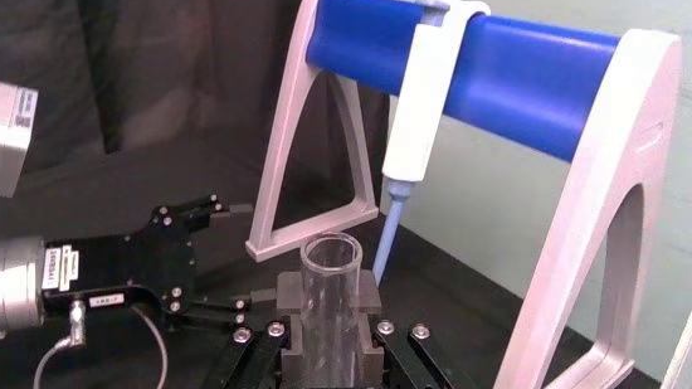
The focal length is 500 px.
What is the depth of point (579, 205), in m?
0.255
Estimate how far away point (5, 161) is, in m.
0.224
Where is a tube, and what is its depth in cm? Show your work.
Location: (330, 256)
Endpoints: (301, 310), (355, 310)
Size in the image = 355 - 301 = 54 px
Real size: about 1.5 cm
Distance from the camera = focal length * real size / size in the image = 500 * 1.5 / 54 = 13.9 cm
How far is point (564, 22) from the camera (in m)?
0.658
